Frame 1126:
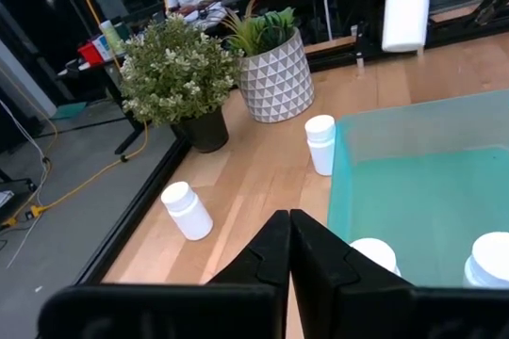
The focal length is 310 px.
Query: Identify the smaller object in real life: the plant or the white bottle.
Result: the white bottle
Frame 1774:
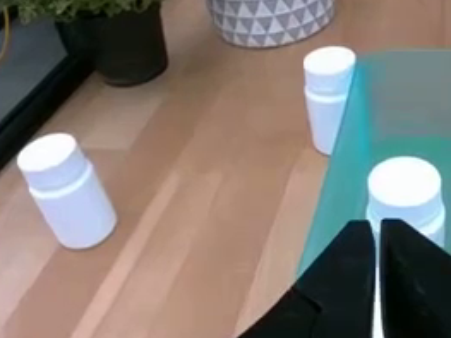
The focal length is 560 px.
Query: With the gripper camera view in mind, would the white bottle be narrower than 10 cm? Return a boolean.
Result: true
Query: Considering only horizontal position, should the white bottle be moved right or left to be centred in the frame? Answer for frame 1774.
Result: right
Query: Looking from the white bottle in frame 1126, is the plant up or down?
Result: up
